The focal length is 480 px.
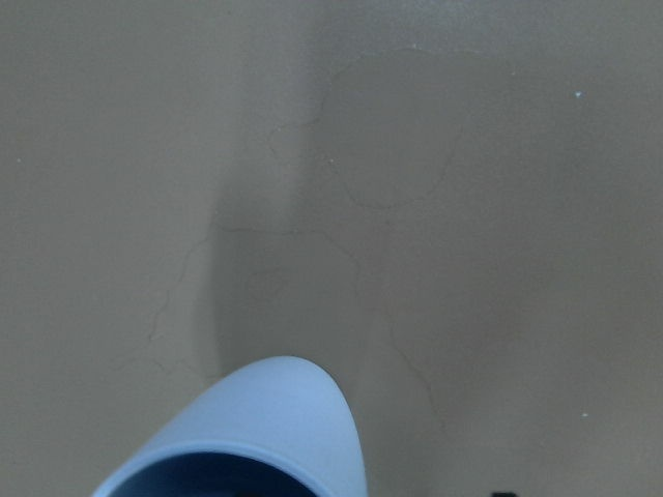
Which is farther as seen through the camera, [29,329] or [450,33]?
[29,329]

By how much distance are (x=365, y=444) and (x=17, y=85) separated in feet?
0.764

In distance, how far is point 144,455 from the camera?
119 mm

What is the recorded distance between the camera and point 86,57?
0.711 ft

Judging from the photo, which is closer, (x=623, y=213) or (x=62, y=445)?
(x=623, y=213)

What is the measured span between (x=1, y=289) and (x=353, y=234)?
172mm

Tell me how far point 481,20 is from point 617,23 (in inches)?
2.24

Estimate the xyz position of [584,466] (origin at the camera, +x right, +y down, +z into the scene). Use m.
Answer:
(0.116, 0.101, 0.219)

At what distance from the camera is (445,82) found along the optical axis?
0.207 meters

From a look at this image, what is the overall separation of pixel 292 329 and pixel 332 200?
63 mm

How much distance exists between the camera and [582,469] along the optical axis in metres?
0.219

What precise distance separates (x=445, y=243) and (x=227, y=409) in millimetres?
124

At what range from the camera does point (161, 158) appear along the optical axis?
219mm

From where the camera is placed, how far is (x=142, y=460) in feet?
0.391

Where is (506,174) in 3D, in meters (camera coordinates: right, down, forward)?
(0.076, -0.032, 0.209)

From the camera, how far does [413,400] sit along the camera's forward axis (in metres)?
0.222

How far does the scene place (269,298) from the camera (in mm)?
221

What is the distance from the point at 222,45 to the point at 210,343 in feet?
0.446

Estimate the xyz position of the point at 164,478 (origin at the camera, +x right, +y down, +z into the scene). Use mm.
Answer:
(-57, 80, 164)

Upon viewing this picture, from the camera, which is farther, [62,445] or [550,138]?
[62,445]

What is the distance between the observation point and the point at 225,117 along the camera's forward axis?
0.215 meters
